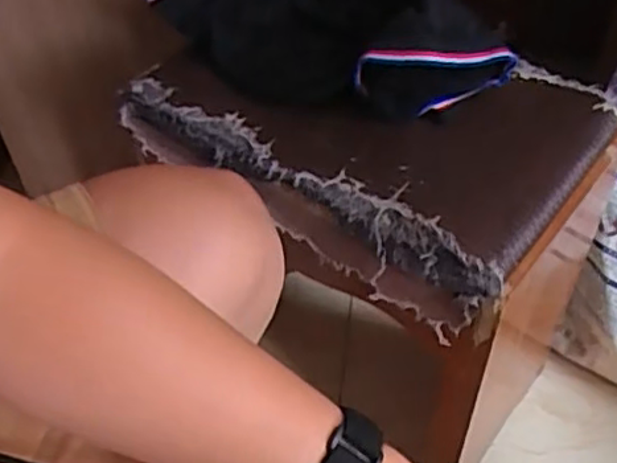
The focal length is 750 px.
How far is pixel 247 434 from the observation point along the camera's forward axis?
34.1 cm

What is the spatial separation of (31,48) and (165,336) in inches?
22.46

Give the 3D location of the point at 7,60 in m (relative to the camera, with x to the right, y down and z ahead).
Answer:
(-0.310, -0.179, 0.827)

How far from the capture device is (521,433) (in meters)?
0.883

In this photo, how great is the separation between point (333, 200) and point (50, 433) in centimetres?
25.5

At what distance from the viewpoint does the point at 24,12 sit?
777mm

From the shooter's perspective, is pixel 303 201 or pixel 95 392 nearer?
pixel 95 392

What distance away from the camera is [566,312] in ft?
3.003

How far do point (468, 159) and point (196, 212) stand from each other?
0.244 metres

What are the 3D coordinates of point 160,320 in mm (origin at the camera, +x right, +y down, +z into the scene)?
(-63, 39, 338)

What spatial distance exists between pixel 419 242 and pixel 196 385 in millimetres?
235

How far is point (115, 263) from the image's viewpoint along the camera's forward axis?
0.341m

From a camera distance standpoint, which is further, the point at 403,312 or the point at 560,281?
the point at 560,281

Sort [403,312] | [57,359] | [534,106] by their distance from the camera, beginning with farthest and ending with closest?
[534,106]
[403,312]
[57,359]

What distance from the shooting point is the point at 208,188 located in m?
0.434

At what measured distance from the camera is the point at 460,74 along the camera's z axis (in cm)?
58.1

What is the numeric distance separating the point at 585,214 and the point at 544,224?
27.3cm

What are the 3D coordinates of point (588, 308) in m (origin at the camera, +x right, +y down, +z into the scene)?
(0.346, 0.096, 0.885)

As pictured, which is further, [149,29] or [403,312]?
[149,29]

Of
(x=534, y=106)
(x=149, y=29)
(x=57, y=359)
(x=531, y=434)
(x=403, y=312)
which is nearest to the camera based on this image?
(x=57, y=359)

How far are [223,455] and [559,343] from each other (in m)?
0.701

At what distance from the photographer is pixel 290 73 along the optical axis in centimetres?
65.2

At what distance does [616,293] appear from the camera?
2.799ft
